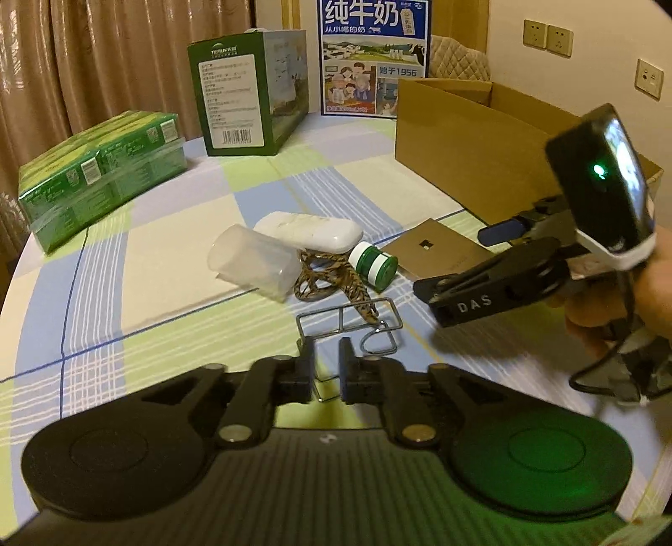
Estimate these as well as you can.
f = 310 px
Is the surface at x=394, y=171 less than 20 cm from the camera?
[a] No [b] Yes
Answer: [a] No
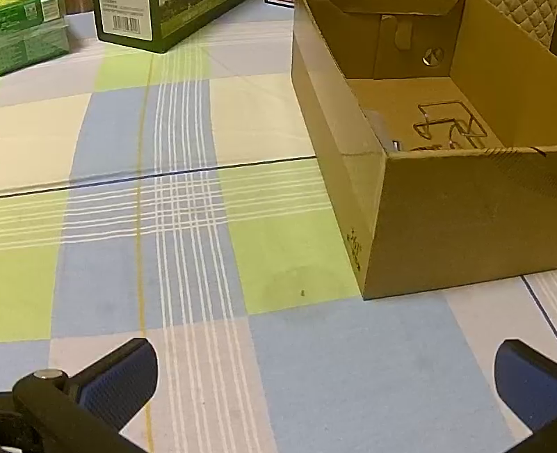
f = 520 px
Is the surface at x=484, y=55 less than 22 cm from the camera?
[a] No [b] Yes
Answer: [a] No
